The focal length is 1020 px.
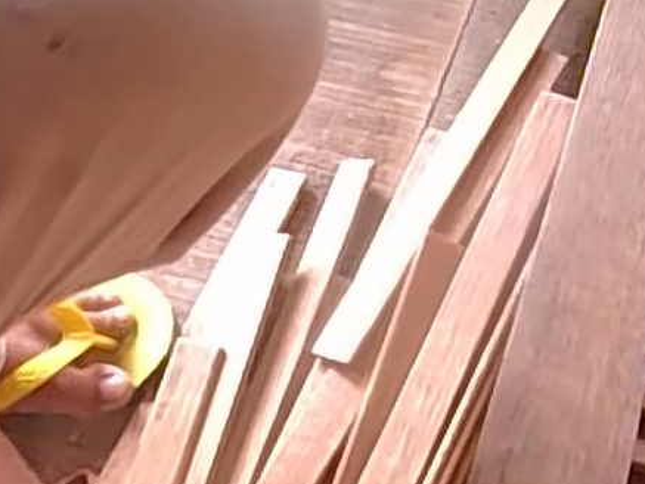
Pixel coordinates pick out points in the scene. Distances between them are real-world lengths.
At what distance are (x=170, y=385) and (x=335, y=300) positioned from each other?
0.376 feet

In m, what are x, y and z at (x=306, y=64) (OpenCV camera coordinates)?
(-0.005, -0.058, 0.334)

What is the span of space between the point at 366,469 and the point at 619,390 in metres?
0.21

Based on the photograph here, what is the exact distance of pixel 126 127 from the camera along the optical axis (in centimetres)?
32.8

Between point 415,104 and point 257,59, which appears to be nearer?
point 257,59

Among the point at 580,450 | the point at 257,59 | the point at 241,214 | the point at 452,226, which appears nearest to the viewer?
the point at 257,59

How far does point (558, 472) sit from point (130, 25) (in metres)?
0.24

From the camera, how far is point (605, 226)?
0.46 meters

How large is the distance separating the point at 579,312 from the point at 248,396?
276 millimetres

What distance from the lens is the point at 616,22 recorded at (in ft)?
1.66

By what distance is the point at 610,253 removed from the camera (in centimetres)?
44.8

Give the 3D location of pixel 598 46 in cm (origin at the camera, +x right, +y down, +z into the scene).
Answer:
(14.0, -9.9, 50.2)

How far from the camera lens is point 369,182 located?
2.380 feet

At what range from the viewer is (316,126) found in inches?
29.83

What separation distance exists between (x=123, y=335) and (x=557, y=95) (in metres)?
0.34

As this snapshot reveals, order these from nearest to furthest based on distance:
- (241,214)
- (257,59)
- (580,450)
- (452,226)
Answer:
1. (257,59)
2. (580,450)
3. (452,226)
4. (241,214)

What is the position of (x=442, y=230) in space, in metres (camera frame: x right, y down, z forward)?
(0.078, -0.007, 0.662)

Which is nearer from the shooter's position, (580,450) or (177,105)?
(177,105)

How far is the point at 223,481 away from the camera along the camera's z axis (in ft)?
2.03

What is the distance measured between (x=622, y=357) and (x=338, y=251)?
1.010 ft

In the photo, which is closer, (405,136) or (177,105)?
(177,105)

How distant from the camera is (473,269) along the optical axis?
2.123 feet

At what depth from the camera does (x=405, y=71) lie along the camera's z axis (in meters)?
0.77
